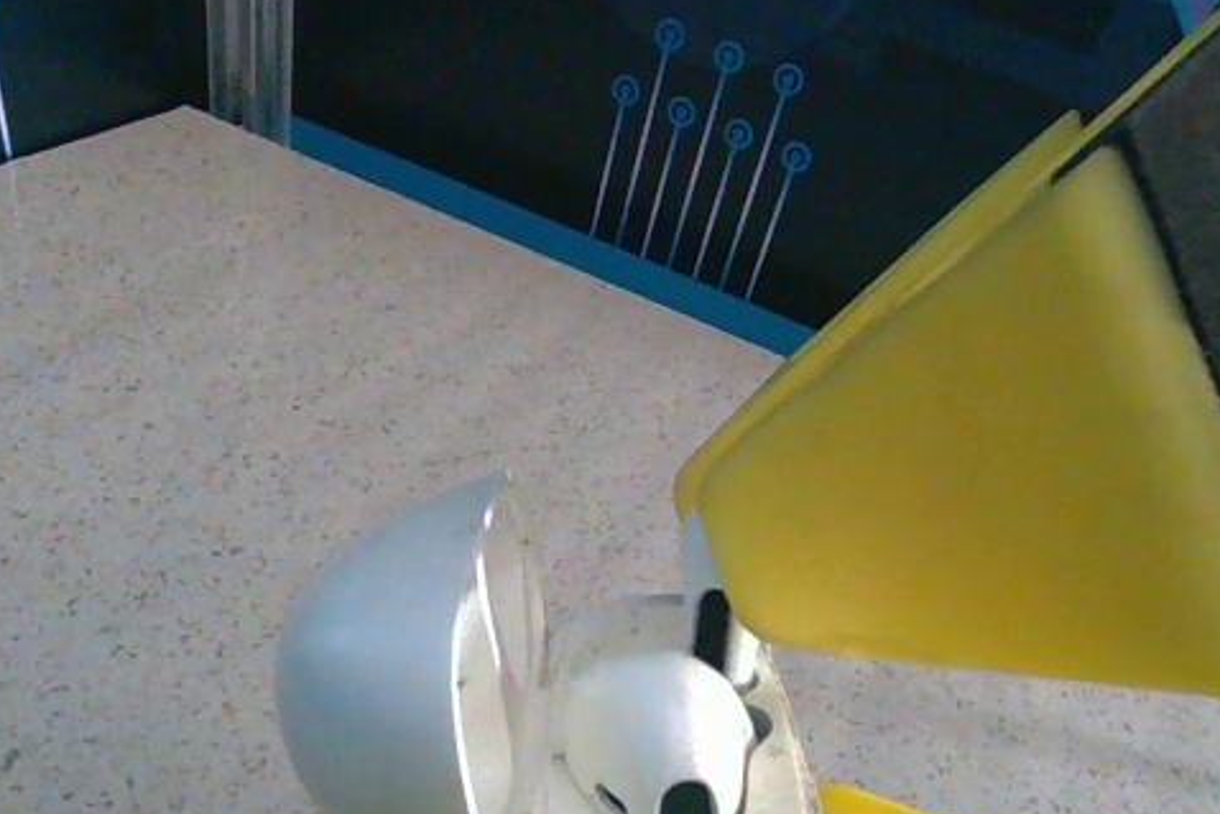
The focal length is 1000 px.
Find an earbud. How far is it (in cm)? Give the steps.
Position in the image: (657, 731)
Endpoints: (565, 734), (746, 767)
Size in the image = √((746 - 565)² + (767 - 734)²) = 184 px
Actual size ≈ 1.3 cm
Depth = focal length · actual size / size in the image = 1000 · 1.3 / 184 = 7.1 cm
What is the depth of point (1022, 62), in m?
0.511
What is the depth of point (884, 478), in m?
0.069
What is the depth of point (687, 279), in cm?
63.9
